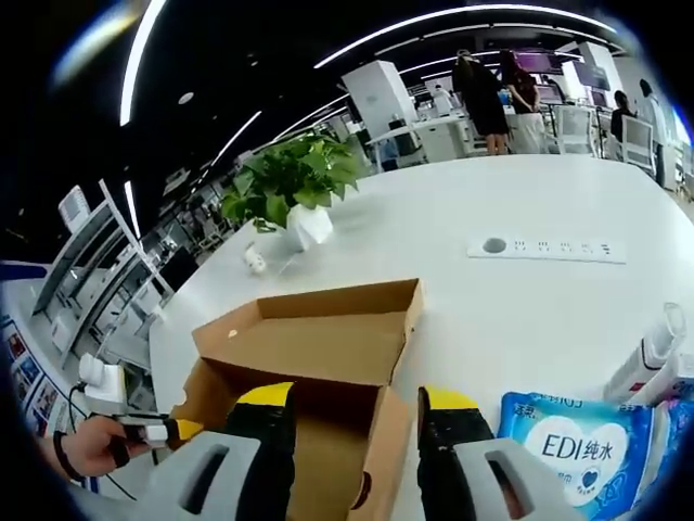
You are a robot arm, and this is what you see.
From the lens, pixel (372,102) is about 4.08 meters away.
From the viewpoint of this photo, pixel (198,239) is 4.59 meters away.
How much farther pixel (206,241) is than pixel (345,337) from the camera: 4.13 meters.
